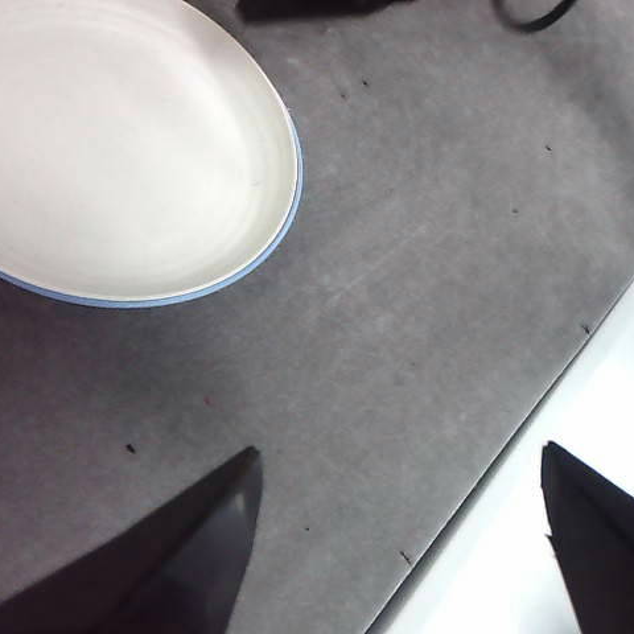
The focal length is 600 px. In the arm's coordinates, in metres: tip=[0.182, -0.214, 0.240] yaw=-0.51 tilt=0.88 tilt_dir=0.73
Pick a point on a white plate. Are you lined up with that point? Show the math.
White plate: pixel (105, 147)
Going straight down, the gripper lands at: (251, 554)
Offset right in the image ~ -0.106 m
Offset up in the image ~ 0.206 m
Image right, in the arm's axes = (cos(yaw), sin(yaw)) = (cos(-0.51), sin(-0.51)) = (0.873, -0.488)
Image up, in the arm's axes = (-sin(yaw), cos(yaw)) = (0.488, 0.873)
Move = offset right * image right + offset up * image up = -0.106 * (0.873, -0.488) + 0.206 * (0.488, 0.873) = (0.008, 0.232) m
Target = tip + move = (0.182, -0.214) + (0.008, 0.232) = (0.190, 0.018) m
Length of the move = sqrt(0.008**2 + 0.232**2) = 0.232 m
Lined up (within 0.02 m)? 0.232 >= 0.02, so no
